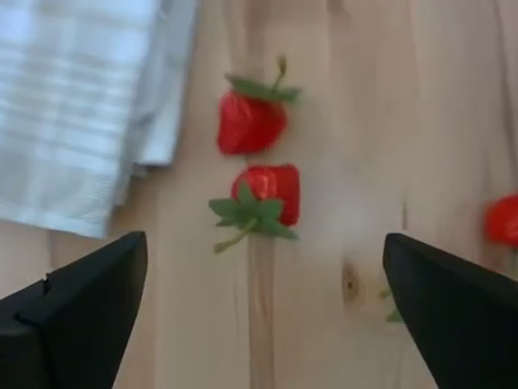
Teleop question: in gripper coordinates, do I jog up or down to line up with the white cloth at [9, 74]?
Up
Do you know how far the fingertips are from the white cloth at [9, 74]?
About 0.178 m
